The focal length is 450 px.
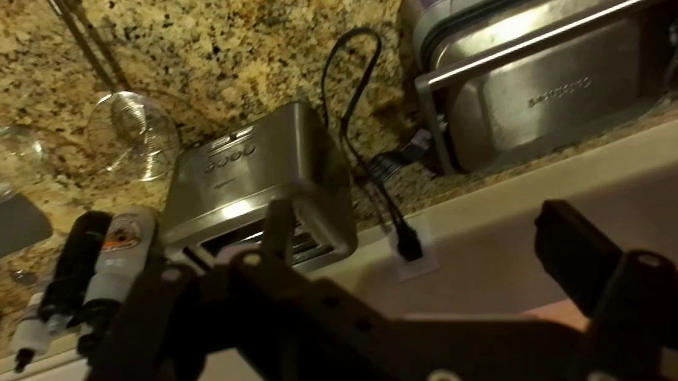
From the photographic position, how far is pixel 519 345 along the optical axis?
0.295ft

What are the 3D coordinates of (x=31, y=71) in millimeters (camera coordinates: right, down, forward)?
(-442, -172, 645)

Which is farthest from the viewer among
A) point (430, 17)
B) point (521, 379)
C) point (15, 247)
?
point (15, 247)

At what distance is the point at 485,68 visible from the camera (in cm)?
49.5

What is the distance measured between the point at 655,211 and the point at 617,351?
659mm

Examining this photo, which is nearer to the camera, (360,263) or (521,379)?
(521,379)

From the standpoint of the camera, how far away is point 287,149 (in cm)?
64.5

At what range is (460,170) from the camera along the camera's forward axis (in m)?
0.723

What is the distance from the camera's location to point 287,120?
69.4 cm

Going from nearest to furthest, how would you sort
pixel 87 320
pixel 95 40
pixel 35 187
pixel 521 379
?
pixel 521 379 < pixel 95 40 < pixel 87 320 < pixel 35 187

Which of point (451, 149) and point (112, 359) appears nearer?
point (112, 359)

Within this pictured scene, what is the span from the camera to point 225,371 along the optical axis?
73.0 centimetres

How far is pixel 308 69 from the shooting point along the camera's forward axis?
685 millimetres

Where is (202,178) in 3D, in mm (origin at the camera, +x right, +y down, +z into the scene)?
(-206, -18, 680)

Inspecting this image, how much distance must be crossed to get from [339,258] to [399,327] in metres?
0.613

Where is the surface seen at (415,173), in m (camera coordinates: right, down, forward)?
(0.130, -0.029, 0.776)

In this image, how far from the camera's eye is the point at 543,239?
0.526ft

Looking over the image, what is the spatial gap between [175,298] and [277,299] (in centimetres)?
2.3

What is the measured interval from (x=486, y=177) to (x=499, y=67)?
0.244 meters

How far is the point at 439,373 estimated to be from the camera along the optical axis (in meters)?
0.072

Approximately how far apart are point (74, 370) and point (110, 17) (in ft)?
2.095

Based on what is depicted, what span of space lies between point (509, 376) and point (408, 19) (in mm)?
593

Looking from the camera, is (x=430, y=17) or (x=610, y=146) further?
(x=610, y=146)
